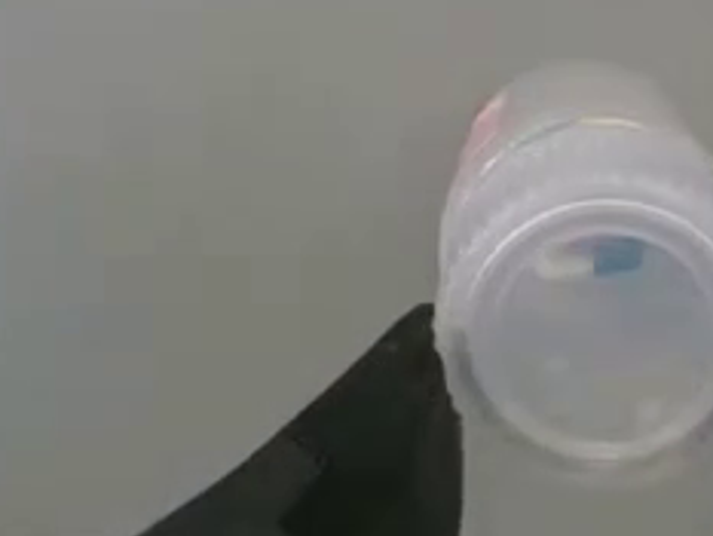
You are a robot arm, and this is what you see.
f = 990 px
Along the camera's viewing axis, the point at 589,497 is 192 mm out.
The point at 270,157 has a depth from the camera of 185 mm.
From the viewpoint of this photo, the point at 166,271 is 187 mm away.
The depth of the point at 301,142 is 185 mm.
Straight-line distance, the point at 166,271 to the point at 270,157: 28 mm.
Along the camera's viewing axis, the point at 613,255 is 81 mm out.
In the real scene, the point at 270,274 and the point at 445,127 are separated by 42 mm, point to point.
